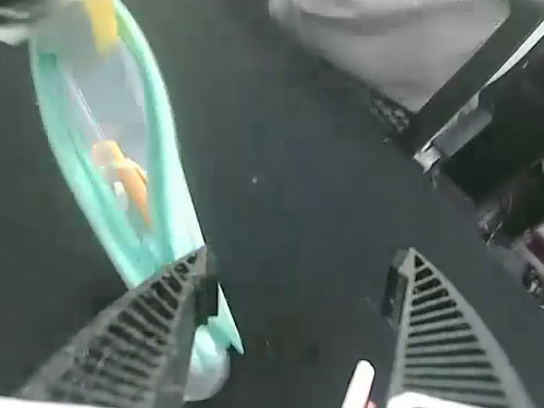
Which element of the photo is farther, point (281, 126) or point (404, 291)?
point (281, 126)

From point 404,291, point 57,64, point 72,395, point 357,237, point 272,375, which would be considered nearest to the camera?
point 72,395

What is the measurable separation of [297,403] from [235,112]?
0.812ft

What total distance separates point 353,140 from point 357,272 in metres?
0.144

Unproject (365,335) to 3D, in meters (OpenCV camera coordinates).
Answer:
(0.069, 0.098, 0.376)

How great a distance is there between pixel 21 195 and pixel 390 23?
0.441 metres

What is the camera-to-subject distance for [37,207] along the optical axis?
0.329 metres

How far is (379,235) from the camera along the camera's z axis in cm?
43.4

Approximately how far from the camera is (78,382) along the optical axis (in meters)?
0.086

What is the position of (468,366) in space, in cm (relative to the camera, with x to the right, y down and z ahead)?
(3.5, 2.9, 9.1)

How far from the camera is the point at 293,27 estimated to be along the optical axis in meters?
0.547

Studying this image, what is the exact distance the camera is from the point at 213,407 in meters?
0.307

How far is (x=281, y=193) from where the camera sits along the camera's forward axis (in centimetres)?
41.6

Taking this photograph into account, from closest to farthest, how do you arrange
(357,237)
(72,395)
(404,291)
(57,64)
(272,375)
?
(72,395), (404,291), (57,64), (272,375), (357,237)

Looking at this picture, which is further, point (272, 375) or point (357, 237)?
point (357, 237)

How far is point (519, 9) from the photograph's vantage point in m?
0.483

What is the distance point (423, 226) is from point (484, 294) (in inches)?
3.03

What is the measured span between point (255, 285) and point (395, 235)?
149mm

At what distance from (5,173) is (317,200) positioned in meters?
0.240

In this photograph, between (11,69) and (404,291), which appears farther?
(11,69)

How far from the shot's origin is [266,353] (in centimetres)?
33.8

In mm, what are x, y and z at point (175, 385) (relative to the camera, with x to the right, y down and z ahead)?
(-19, 36, 100)

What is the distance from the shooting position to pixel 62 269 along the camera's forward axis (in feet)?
1.032
